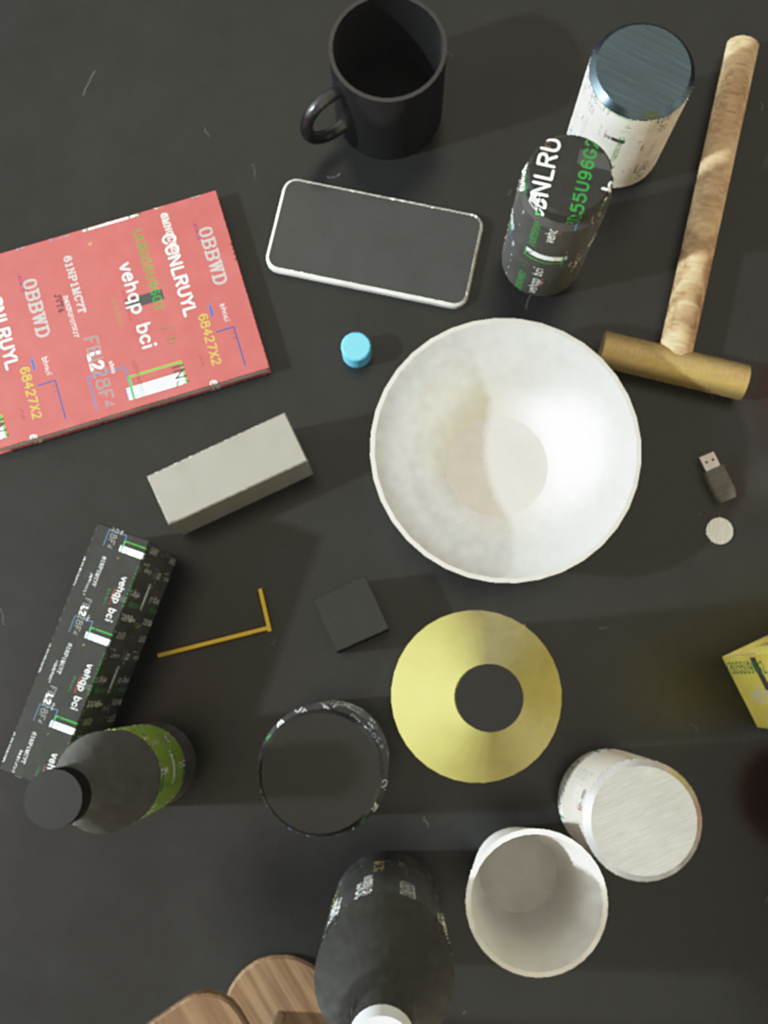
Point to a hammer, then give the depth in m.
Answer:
[698, 253], 0.799 m

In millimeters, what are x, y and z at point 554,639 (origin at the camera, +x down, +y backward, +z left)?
(94, -780, -126)

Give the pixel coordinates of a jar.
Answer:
(556, 214)

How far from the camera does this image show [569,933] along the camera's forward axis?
0.678 m

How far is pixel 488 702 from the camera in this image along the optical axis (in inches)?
18.39

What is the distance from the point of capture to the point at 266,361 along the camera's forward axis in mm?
802

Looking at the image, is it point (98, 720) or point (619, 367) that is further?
point (619, 367)

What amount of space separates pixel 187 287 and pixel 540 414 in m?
0.288

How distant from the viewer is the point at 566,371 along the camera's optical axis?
772 millimetres

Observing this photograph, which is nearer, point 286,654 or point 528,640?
point 528,640

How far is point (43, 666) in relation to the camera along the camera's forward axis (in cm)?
69.0

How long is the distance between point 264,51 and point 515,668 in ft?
1.949

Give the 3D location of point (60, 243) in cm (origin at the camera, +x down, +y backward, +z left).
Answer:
(-20.8, -81.9, 25.1)

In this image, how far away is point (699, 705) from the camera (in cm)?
77.1

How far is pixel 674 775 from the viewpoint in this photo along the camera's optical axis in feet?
2.156

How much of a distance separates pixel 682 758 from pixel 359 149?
0.528 meters

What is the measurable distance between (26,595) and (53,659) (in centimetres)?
11.6

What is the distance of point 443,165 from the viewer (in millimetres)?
840
